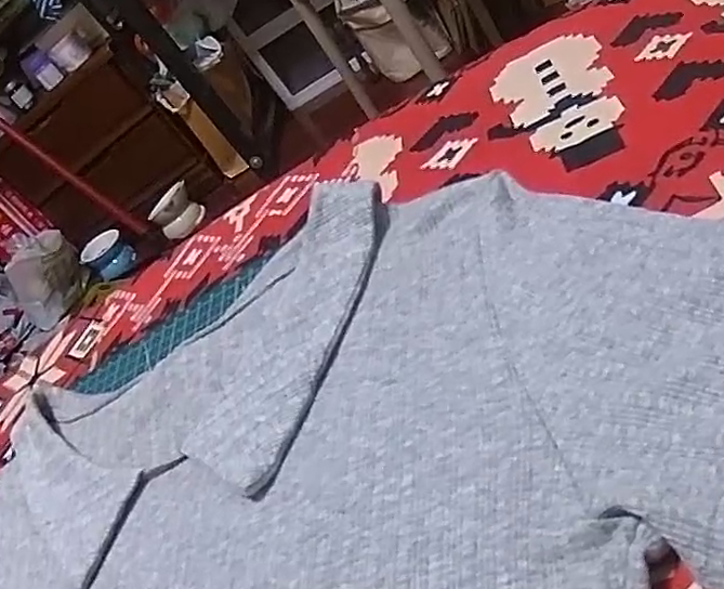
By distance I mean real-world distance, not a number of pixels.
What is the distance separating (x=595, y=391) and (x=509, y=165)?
16.7cm

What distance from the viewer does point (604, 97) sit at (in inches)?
15.07

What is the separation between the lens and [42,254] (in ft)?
6.795

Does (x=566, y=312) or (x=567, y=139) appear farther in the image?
(x=567, y=139)

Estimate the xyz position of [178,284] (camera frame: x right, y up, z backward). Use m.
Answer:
(-0.124, 0.009, -0.532)

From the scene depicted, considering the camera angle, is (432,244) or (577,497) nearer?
(577,497)

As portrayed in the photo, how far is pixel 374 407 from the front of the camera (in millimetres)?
312

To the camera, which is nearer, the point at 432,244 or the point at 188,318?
the point at 432,244

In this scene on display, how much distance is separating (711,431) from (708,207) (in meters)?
0.111

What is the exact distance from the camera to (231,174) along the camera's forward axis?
2.013 m

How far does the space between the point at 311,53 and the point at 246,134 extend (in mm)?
340

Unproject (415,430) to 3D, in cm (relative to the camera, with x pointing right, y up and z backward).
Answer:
(1.9, -4.9, -29.0)

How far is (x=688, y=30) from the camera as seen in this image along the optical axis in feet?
1.261

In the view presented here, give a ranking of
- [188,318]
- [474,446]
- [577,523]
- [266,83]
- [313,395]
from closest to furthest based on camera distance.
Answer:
[577,523] → [474,446] → [313,395] → [188,318] → [266,83]

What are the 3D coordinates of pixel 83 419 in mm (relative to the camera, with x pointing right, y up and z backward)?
(-166, -68, -451)

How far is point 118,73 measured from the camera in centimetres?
185.7

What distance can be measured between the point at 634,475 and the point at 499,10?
1661 millimetres

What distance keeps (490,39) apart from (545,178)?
1.398 m

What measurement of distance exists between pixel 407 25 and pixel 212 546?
3.120 feet

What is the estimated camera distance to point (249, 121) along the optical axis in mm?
1926

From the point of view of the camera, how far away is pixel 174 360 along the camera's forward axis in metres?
0.418

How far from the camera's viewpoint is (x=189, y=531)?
0.332 metres

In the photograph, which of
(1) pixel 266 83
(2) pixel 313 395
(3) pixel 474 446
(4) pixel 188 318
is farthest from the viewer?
(1) pixel 266 83
